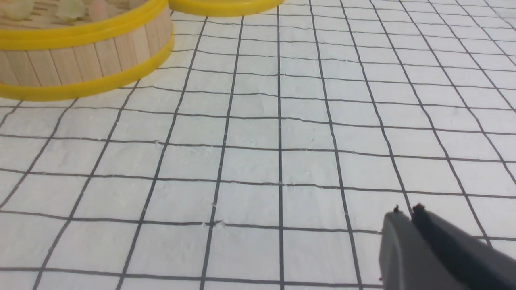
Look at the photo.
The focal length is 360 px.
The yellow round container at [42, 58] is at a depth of 0.314 meters.
